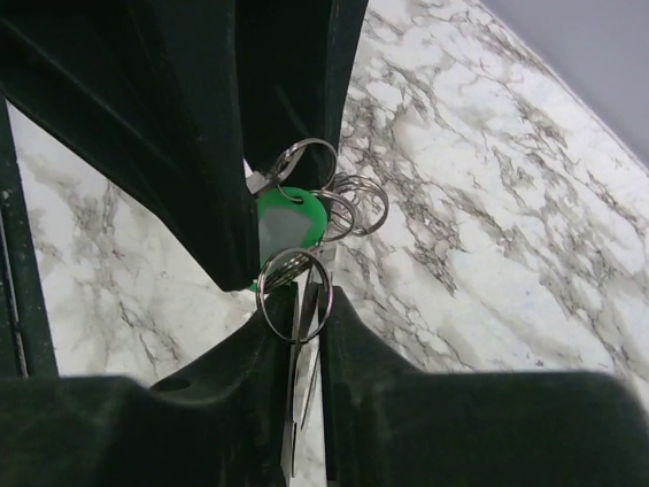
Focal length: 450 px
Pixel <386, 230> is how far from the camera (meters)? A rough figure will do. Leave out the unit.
0.50

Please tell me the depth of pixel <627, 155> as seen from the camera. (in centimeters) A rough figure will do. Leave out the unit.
58

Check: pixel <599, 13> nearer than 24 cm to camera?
No

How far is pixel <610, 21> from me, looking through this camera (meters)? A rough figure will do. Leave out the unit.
0.56

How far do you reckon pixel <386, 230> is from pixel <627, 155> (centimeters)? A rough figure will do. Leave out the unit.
35

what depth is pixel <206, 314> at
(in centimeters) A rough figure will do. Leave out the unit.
44

